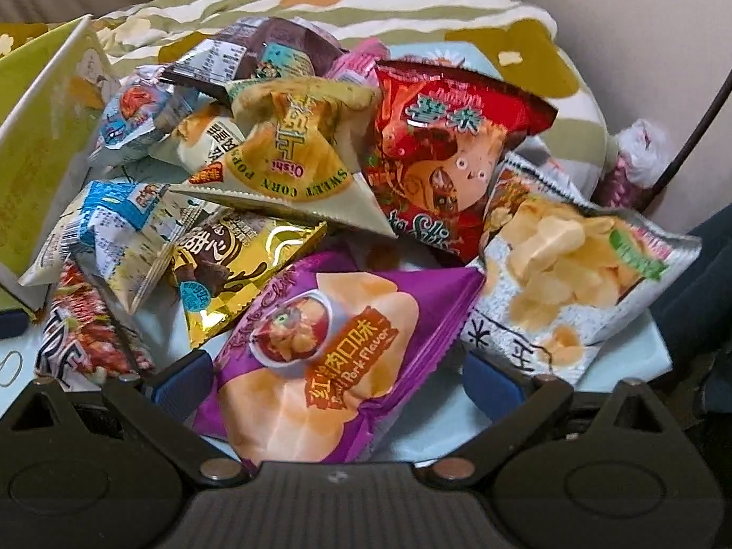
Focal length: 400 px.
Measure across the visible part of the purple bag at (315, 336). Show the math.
Actual size ~ 8.1 cm
Edge pixels: (258, 297), (407, 399)
Apparent size = sqrt((407 - 258)**2 + (399 - 297)**2) = 181 px
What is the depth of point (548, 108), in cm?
20.4
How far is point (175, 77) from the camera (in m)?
0.244
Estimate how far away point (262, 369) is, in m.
0.157
